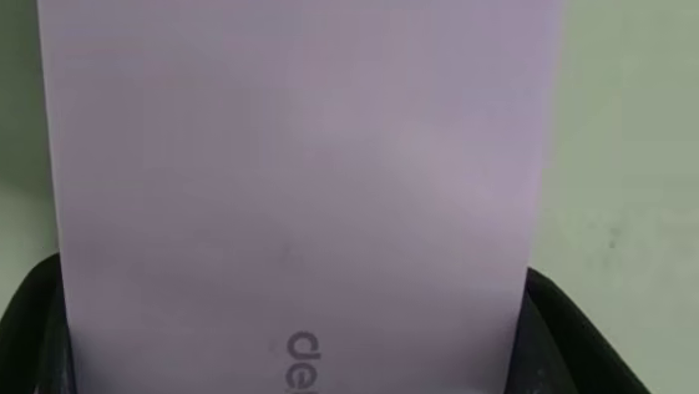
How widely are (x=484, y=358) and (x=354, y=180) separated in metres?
0.037

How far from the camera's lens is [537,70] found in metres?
0.115

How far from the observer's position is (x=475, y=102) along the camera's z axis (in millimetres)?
115

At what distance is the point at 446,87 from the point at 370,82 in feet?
0.034

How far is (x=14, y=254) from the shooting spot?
0.439 ft

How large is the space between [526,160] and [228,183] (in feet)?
0.137

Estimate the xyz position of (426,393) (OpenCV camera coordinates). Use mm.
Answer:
(12, 31, 128)

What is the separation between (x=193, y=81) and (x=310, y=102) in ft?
0.052

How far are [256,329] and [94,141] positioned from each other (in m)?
0.036

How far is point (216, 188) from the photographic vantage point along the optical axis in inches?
4.36

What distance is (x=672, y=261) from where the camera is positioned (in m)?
0.169

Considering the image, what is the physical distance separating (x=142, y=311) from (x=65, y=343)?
12 millimetres

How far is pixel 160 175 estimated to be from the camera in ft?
0.357

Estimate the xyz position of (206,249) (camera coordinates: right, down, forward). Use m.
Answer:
(-0.021, 0.007, 0.113)

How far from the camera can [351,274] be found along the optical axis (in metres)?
0.119

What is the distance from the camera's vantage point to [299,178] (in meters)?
0.113

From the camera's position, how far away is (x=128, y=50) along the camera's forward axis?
0.341ft

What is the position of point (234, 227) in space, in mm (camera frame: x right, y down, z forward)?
(-16, 4, 113)
